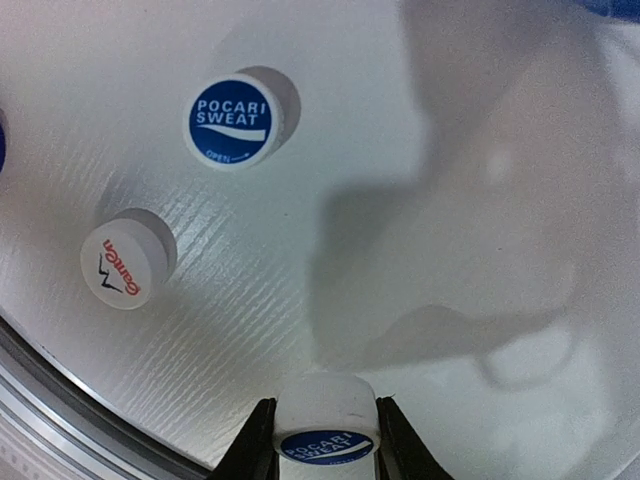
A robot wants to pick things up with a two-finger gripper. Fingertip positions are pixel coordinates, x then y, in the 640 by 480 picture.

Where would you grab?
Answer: [[90, 198], [171, 316]]

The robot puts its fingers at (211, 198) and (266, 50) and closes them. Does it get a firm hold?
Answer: Yes

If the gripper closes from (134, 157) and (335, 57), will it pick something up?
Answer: Yes

